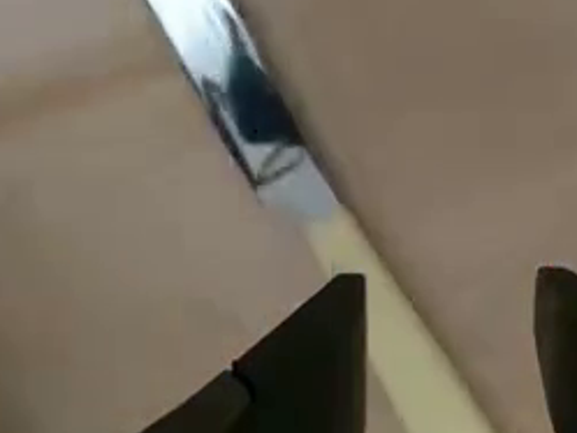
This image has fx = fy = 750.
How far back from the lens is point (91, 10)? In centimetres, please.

about 16.8 centimetres

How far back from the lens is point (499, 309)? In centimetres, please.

about 18.6 centimetres

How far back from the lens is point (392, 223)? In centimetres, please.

about 18.0 centimetres

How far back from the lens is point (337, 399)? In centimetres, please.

about 7.8 centimetres

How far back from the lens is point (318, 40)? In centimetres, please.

about 16.3 centimetres

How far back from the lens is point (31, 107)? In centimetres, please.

about 18.0 centimetres

